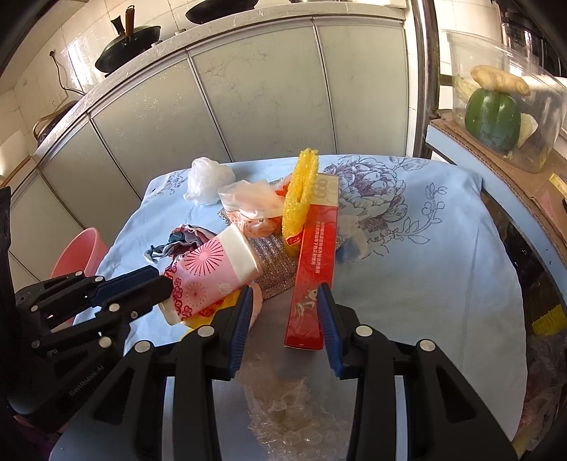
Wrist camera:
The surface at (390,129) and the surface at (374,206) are 31.5 inches apart.
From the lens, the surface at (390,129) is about 30.9 inches away.
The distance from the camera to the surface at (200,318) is 5.7 inches.
